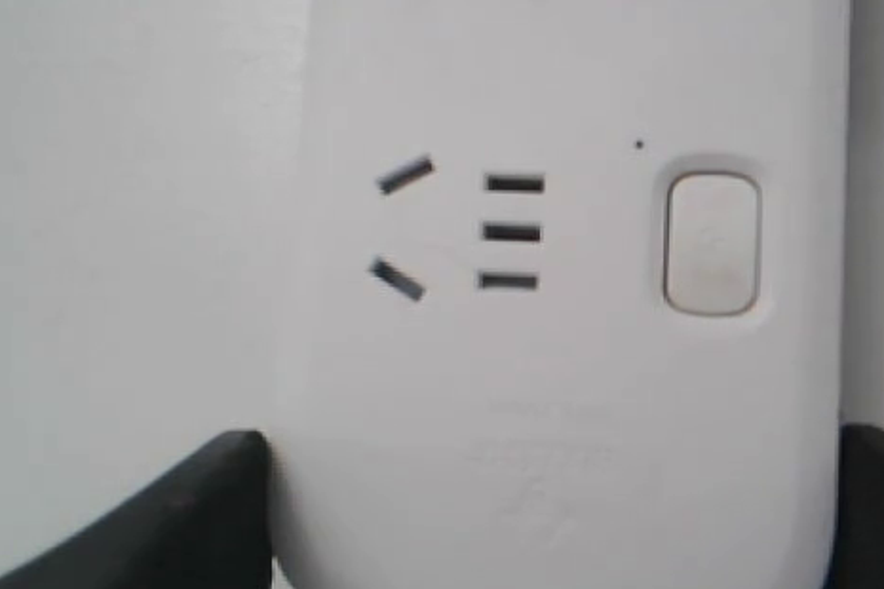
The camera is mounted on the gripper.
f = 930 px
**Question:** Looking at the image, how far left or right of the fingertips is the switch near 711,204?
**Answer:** Best guess: 0.019 meters right.

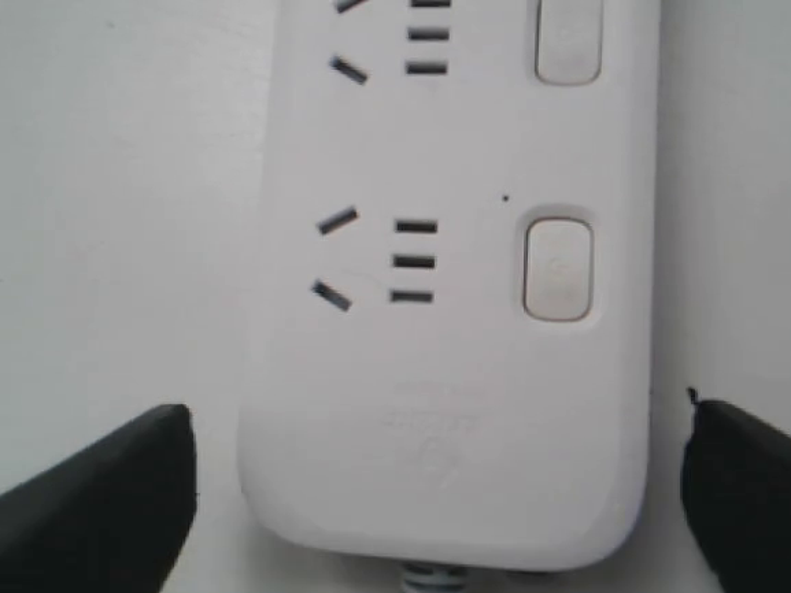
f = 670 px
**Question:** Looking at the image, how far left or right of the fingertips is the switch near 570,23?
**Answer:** Best guess: 0.022 meters right.

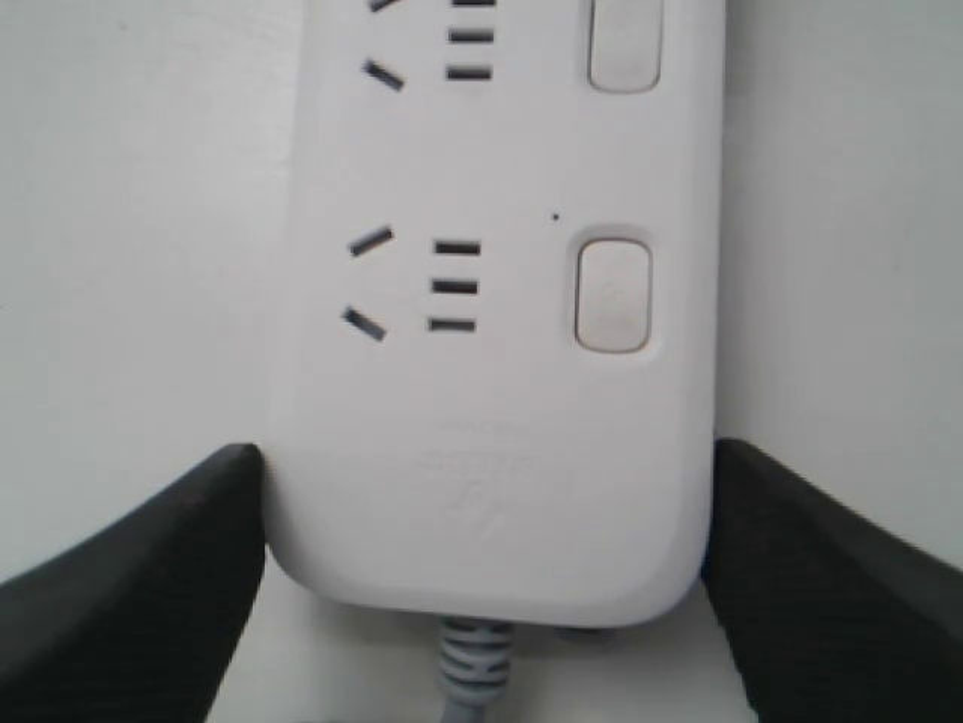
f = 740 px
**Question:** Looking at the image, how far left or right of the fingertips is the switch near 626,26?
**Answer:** Best guess: 0.022 meters right.

